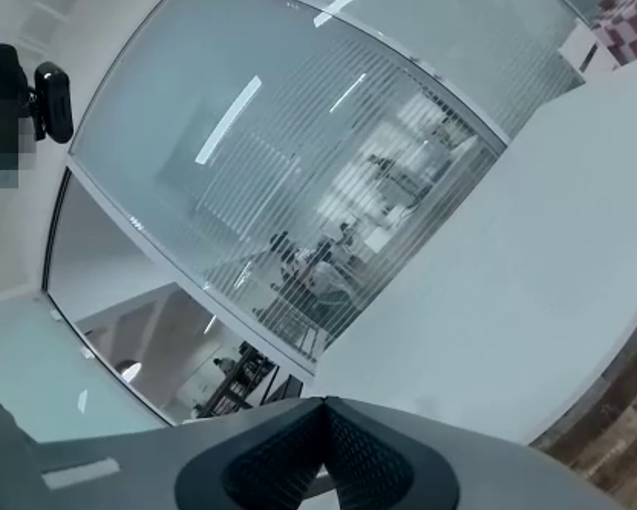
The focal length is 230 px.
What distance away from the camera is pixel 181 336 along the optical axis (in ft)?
12.154

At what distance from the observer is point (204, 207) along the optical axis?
0.788 metres

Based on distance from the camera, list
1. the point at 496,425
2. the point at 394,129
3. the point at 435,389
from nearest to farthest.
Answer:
the point at 496,425 < the point at 435,389 < the point at 394,129

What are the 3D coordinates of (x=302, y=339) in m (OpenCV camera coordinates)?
(-0.060, 0.301, 0.792)

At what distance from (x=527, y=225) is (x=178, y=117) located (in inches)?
42.93

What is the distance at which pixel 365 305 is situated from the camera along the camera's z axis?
29.03 inches

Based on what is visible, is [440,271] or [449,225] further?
[449,225]

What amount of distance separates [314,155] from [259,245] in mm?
347

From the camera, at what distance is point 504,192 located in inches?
17.74

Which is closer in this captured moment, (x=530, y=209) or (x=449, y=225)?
(x=530, y=209)

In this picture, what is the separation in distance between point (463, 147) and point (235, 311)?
3.151ft

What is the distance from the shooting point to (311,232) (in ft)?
2.477

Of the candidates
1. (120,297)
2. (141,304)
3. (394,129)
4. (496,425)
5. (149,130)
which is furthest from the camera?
(141,304)

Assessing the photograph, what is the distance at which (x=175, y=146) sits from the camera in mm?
770

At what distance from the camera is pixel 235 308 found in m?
0.805

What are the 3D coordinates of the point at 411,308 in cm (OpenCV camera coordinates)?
(20.8, 11.8, 48.5)

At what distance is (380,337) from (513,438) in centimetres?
38.0

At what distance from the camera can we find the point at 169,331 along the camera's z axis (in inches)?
144.61

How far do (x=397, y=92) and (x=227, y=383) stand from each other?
218.9cm

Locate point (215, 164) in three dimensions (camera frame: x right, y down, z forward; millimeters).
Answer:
(-360, -321, 766)

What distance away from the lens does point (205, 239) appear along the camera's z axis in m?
0.799

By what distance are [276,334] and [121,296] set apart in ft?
5.850

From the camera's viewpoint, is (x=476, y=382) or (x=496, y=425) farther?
(x=476, y=382)
